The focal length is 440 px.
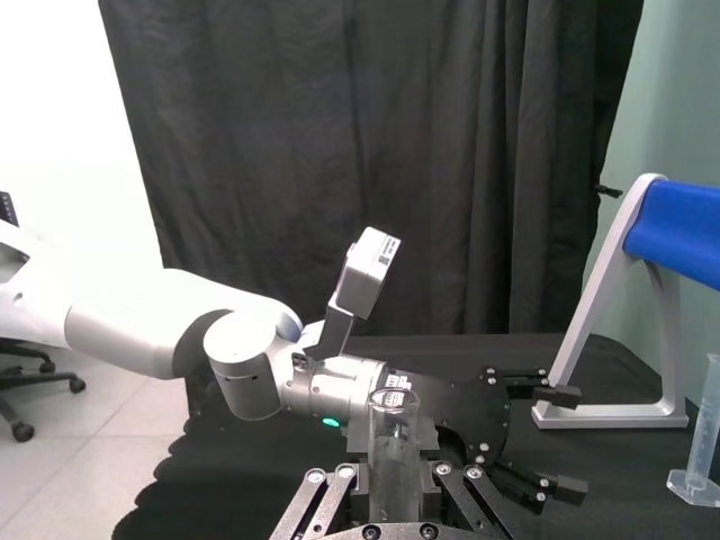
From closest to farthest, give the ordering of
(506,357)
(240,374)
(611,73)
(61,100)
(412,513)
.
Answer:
1. (412,513)
2. (240,374)
3. (506,357)
4. (611,73)
5. (61,100)

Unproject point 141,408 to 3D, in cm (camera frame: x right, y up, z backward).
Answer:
(-89.9, -53.2, -177.2)

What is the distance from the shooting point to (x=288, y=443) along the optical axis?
1.587 feet

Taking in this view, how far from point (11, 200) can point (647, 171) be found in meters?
2.625

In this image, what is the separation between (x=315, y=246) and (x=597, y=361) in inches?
31.97

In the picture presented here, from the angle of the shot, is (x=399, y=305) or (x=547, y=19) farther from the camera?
(x=399, y=305)

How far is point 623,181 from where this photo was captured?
113.7 centimetres

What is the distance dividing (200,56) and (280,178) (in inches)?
14.92

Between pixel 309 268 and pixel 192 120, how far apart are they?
20.60 inches

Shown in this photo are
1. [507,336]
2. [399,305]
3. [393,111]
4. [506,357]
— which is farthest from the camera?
[399,305]

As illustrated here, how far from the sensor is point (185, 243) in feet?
4.422

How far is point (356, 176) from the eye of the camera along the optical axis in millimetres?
1164

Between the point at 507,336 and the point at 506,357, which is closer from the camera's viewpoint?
the point at 506,357

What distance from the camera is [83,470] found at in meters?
1.455

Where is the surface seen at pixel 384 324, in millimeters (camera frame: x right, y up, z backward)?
(57, -137, -1278)

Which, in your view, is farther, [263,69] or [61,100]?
[61,100]

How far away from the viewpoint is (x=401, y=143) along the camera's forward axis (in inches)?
43.84

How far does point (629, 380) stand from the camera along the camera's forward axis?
57.4cm

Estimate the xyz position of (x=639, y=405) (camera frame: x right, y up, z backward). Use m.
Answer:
(0.314, -0.147, -0.502)

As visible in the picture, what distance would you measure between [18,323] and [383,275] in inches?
14.04

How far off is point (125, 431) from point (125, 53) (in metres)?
1.294

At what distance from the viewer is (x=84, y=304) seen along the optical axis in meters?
0.393

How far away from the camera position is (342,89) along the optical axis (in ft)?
3.625
